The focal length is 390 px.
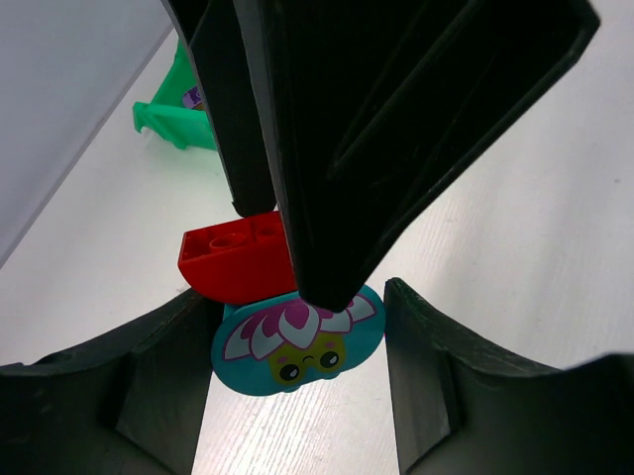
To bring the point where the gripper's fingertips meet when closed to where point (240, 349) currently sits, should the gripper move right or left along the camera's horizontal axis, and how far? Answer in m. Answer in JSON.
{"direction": "left", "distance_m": 0.018}

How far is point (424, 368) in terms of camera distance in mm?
87

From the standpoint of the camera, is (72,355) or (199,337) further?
(199,337)

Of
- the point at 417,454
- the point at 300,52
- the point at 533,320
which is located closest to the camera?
the point at 300,52

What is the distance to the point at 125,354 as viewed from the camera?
7.8 centimetres

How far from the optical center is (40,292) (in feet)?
1.48

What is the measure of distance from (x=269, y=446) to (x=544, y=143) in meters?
0.38

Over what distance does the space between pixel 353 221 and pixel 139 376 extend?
5.6cm

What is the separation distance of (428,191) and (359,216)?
1.6 centimetres

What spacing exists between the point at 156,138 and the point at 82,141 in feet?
0.45

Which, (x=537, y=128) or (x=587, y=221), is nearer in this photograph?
(x=587, y=221)

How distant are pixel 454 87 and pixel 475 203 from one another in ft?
1.04

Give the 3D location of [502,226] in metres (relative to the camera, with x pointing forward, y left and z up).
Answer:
(0.349, -0.172, 0.016)

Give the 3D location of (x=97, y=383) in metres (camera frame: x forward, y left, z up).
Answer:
(0.067, 0.037, -0.024)

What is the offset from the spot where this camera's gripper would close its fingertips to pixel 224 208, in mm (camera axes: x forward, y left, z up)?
(282, 93, 56)

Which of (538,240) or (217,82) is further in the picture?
(538,240)

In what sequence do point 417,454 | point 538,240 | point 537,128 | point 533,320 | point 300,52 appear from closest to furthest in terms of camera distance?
point 300,52, point 417,454, point 533,320, point 538,240, point 537,128

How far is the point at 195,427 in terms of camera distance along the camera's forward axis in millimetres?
119

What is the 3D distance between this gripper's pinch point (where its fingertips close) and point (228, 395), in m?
0.25

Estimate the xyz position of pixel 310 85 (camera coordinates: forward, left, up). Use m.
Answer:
(0.063, 0.000, 0.026)

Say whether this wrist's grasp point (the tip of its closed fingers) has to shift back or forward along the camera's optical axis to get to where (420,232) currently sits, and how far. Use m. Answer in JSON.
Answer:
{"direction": "forward", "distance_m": 0.216}

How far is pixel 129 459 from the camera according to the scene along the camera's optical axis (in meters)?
0.08

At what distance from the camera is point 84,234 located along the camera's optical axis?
46.8cm

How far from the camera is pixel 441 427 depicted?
0.08 meters

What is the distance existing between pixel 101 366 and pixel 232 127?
9.0 centimetres

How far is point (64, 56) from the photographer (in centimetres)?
50.1

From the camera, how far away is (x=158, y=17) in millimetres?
595
